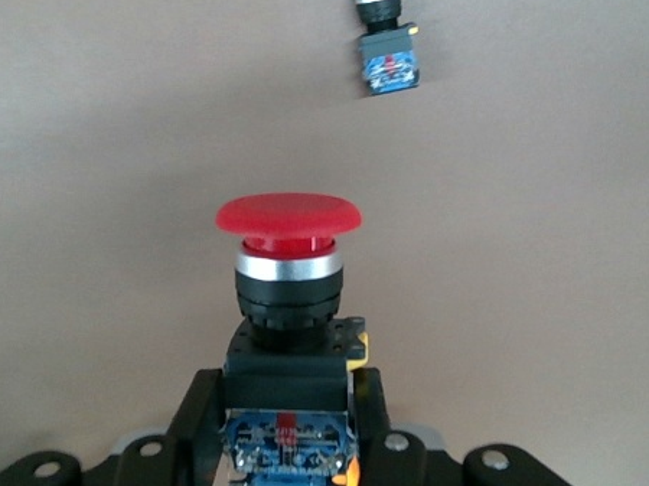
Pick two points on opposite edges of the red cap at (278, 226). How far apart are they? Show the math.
True size ≈ 3.7 cm
Opposite edges: (218, 226), (356, 226)
Apparent size = 356 − 218 = 138 px
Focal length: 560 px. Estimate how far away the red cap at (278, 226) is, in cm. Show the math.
Depth = focal length × true size / apparent size = 560 × 3.7 / 138 = 15.0 cm
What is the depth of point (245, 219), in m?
0.15
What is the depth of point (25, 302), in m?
0.47
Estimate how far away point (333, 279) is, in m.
0.15
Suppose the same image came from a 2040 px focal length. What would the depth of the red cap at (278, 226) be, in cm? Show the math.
Depth = focal length × true size / apparent size = 2040 × 3.7 / 138 = 54.7 cm
